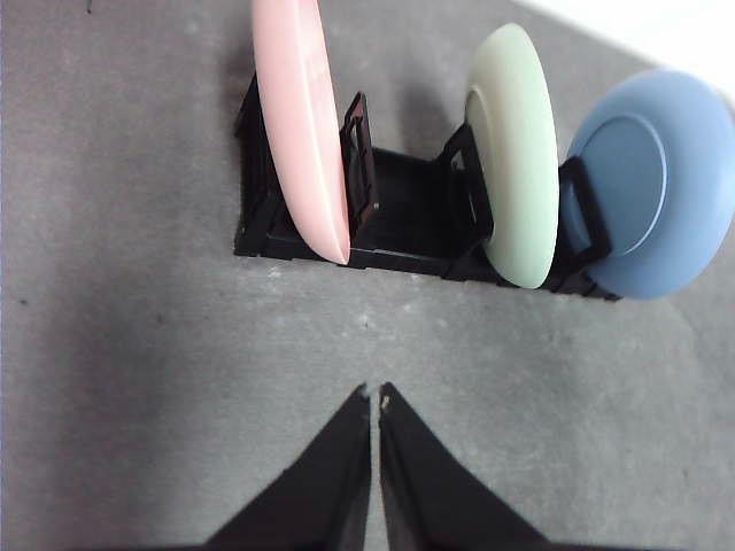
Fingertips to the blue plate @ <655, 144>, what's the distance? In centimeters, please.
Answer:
37 centimeters
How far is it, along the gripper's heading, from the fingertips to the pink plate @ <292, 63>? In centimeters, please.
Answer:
16 centimeters
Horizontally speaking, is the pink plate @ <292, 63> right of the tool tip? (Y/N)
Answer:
N
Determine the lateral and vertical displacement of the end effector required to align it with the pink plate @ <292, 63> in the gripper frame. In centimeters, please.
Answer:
left: 4 centimeters, up: 8 centimeters
